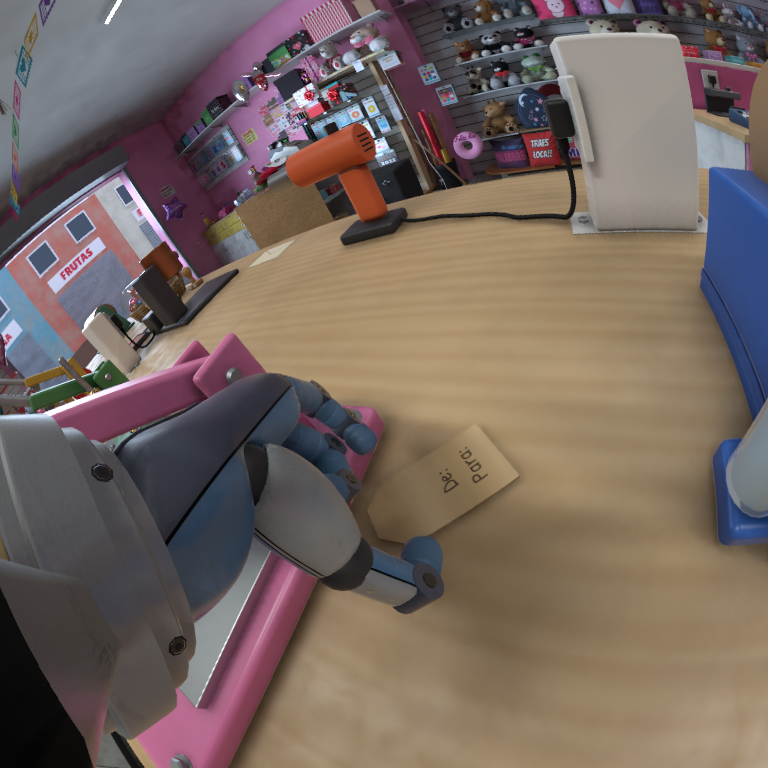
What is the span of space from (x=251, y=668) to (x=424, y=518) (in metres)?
0.122

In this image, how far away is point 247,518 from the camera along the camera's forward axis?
0.066m

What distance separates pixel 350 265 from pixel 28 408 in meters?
1.528

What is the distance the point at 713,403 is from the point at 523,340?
0.137 meters

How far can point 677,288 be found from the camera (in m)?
0.187

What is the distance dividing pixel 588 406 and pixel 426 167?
4163 millimetres

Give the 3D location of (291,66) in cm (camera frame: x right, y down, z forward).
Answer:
(-108.6, -372.8, 262.1)

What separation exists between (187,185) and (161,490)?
636.3cm

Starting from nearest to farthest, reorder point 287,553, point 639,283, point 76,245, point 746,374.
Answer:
1. point 287,553
2. point 746,374
3. point 639,283
4. point 76,245

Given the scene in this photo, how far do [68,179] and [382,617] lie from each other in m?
5.523

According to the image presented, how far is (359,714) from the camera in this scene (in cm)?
10.3

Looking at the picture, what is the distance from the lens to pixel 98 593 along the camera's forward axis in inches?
1.00

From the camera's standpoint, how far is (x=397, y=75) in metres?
2.583

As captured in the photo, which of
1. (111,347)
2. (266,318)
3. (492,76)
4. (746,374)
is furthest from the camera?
(492,76)

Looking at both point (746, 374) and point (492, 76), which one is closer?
point (746, 374)

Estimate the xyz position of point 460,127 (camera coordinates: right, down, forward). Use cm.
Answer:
(90.0, -301.7, 311.4)

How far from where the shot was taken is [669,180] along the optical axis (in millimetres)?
193

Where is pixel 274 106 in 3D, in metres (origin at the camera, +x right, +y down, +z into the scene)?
(-1.428, -3.620, 3.208)

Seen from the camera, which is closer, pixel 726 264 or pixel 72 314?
pixel 726 264

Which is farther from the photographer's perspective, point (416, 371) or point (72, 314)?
point (72, 314)

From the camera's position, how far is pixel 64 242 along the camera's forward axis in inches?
264.93

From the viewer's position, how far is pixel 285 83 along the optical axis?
8.064 feet

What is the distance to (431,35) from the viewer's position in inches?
89.17
